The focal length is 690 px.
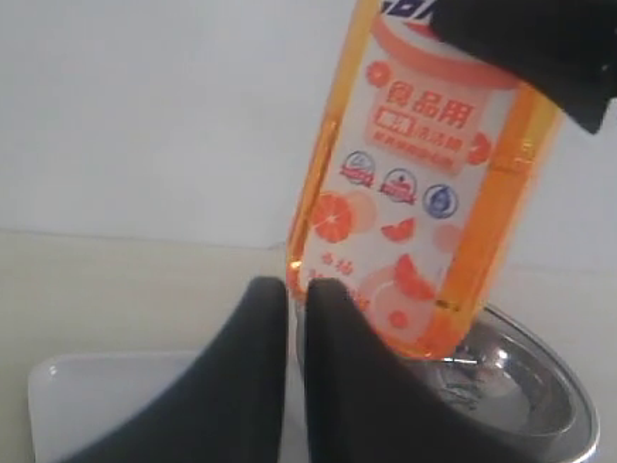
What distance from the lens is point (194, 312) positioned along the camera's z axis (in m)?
0.596

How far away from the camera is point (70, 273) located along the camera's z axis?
1.951ft

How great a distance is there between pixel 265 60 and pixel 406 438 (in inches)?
24.01

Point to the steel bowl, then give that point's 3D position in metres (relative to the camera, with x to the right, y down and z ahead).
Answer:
(534, 384), at (0.167, 0.112, 0.534)

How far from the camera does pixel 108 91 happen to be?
611 millimetres

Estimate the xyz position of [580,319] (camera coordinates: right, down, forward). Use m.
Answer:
(0.316, 0.100, 0.827)

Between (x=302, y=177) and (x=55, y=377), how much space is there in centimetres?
34.1

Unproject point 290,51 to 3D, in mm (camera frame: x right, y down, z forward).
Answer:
(-17, -172, 655)

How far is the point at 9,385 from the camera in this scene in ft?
1.492

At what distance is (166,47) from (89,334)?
25.7 cm

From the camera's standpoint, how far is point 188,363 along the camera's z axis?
523mm

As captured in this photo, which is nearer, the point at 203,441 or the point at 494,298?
the point at 203,441

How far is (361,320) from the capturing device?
10.0 centimetres

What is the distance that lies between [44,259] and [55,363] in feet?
0.498

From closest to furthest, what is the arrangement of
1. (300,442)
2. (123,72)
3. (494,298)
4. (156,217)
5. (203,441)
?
(203,441) → (300,442) → (123,72) → (156,217) → (494,298)

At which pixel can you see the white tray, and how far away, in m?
(68, 390), 0.462 m

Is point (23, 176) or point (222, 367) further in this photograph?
point (23, 176)

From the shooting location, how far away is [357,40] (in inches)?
11.55

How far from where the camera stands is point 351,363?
89 mm
